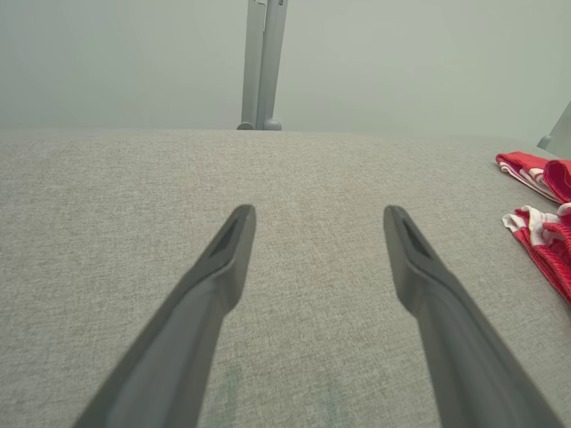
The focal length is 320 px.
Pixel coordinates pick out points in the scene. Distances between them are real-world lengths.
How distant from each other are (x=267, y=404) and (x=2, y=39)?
22.83 inches

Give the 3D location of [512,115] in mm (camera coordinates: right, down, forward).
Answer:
(566, -245, 742)

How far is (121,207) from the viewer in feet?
0.70

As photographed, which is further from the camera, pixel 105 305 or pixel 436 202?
pixel 436 202

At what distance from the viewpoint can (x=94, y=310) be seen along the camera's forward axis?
159mm

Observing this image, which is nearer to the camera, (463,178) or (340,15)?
(463,178)

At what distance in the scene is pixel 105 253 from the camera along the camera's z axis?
0.18 m

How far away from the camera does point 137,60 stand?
50.5 cm

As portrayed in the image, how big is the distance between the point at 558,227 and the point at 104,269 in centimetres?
30.9

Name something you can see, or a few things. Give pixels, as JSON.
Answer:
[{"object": "metal frame post", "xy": [262, 52]}]

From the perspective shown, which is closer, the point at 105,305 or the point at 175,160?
the point at 105,305

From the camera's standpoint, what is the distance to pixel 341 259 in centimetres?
20.6

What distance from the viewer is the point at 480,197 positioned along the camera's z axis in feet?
0.97

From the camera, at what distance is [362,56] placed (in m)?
0.59

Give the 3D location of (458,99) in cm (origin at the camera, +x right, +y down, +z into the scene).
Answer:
(39.3, -25.8, 68.7)

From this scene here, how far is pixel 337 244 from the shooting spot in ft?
0.71

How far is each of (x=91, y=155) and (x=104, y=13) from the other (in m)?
0.32

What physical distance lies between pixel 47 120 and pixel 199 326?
60.3cm
